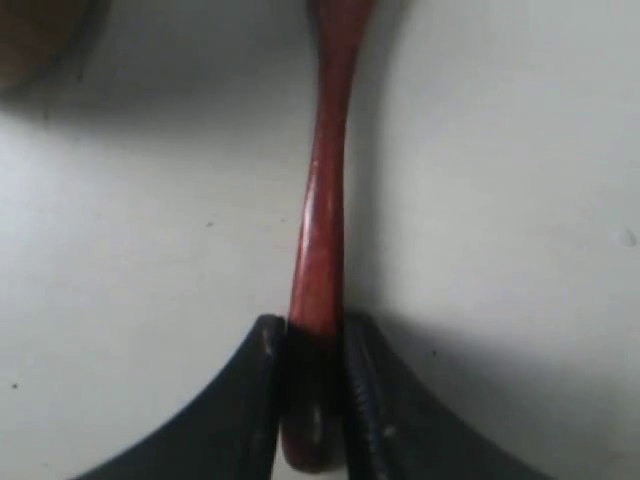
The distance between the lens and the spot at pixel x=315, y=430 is 10.6 cm.
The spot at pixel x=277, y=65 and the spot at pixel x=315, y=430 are 8.9 cm apart.
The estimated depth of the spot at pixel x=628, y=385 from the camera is 12.5 cm.
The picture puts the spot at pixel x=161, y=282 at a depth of 13.0 cm.
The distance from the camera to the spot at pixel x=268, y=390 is 8.3 cm.
